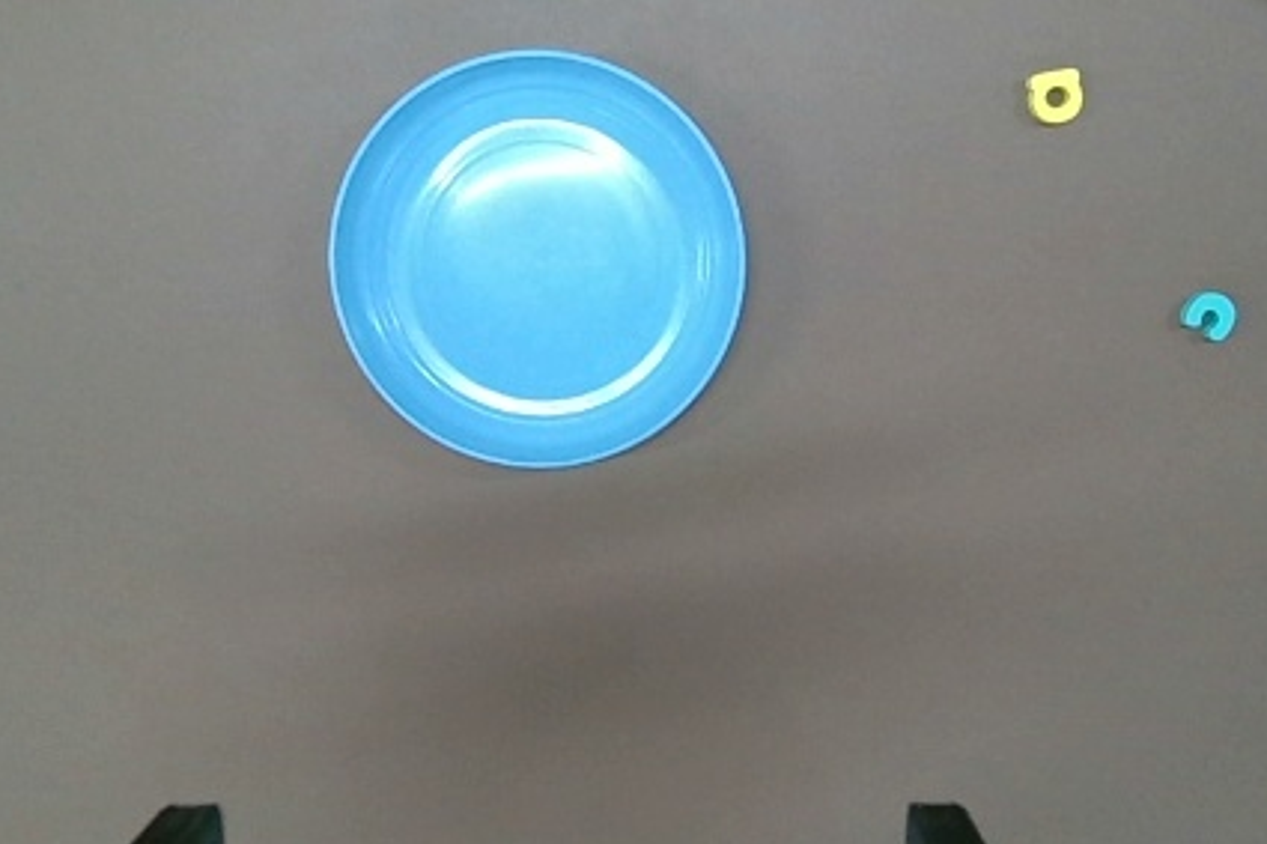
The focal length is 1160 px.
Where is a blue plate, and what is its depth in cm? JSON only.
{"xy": [535, 252], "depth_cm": 56.3}
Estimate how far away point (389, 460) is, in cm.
58.5
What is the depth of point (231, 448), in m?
0.58
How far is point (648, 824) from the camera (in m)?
0.62
